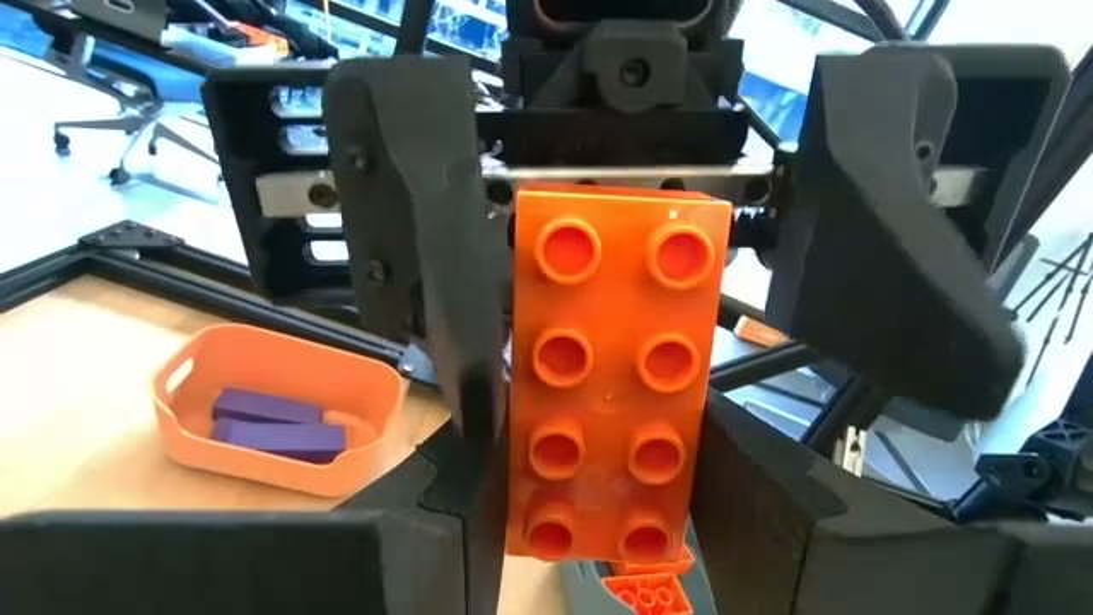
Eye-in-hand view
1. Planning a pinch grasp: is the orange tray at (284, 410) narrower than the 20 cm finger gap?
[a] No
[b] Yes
b
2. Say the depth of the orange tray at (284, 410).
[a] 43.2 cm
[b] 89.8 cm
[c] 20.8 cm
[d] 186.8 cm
a
